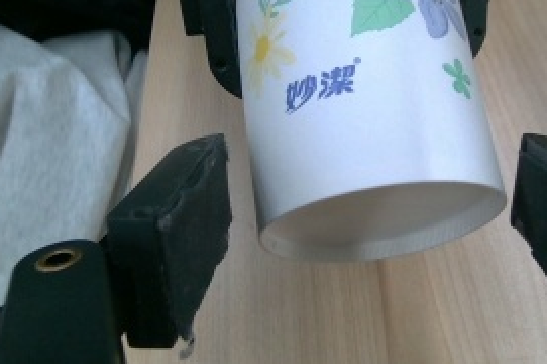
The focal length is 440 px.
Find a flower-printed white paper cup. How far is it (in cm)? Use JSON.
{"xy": [374, 162], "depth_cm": 8.1}
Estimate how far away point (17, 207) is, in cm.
19.3
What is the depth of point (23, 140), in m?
0.209
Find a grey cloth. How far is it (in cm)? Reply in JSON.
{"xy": [21, 106], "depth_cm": 21.2}
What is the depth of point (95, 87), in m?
0.251
